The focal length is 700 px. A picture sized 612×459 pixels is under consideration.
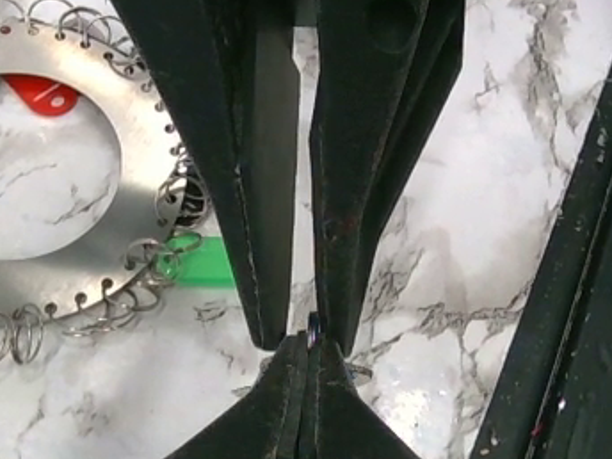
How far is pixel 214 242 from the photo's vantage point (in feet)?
0.97

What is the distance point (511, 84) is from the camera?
381mm

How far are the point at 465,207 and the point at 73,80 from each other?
0.19 meters

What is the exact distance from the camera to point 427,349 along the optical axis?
0.980 ft

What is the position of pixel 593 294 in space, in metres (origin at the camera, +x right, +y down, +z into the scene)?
(0.141, 0.032, 0.332)

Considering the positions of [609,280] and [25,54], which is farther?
[609,280]

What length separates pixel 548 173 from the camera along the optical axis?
0.36 meters

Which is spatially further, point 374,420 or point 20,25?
point 20,25

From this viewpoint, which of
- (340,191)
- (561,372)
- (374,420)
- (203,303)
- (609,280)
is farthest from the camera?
(609,280)

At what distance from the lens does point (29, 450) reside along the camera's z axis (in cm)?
24.9

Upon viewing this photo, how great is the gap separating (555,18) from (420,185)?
0.16m

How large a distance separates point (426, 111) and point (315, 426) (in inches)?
3.66

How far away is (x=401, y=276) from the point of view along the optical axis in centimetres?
31.2

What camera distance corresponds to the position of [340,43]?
0.359 ft

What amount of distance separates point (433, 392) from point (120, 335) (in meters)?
0.13

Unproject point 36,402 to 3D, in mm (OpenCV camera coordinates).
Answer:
(-99, 64, 257)

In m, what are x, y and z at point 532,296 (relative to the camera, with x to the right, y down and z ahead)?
(0.108, 0.032, 0.326)

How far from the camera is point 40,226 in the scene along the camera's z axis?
28.9 centimetres

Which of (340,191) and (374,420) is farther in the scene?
(340,191)

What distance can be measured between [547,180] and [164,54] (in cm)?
28.2

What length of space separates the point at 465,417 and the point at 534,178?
0.441 ft

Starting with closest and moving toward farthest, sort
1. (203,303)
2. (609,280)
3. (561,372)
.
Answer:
(203,303), (561,372), (609,280)

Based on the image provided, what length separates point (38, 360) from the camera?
264 mm
